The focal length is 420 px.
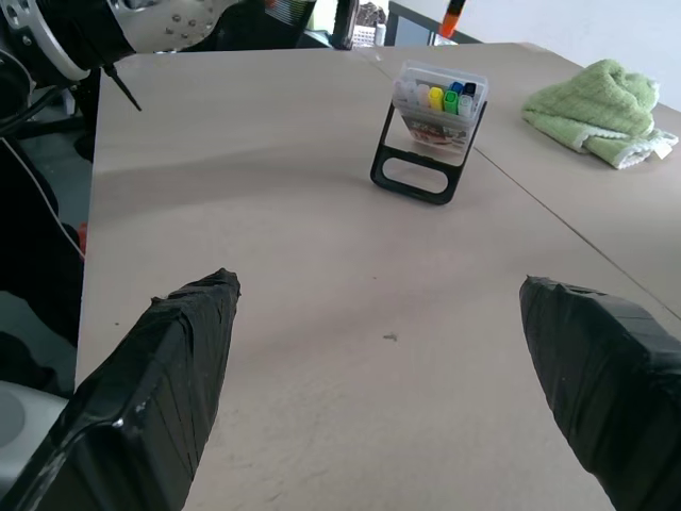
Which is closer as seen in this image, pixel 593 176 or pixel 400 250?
pixel 400 250

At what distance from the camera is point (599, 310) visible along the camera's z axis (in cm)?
7.3

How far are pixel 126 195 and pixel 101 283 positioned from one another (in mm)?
101

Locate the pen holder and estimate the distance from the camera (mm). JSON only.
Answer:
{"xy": [434, 124], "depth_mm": 353}

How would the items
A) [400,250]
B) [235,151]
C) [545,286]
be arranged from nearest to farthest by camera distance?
[545,286] → [400,250] → [235,151]

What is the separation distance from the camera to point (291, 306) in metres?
0.267

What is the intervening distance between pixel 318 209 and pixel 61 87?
21.1 centimetres

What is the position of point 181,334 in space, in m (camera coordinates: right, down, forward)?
(-0.026, 0.014, 0.070)

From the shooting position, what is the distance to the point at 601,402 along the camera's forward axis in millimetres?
69

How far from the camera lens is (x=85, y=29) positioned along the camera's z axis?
0.280m

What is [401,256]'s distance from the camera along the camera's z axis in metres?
0.307

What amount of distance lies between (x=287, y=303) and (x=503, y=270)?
15.8 cm

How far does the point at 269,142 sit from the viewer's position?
42.0cm

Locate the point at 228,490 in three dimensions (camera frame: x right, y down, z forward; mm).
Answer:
(-48, 107, 187)

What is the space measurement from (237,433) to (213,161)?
263 mm

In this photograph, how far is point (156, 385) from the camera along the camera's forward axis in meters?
0.060

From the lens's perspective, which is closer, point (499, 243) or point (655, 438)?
point (655, 438)

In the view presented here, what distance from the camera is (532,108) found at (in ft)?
1.619
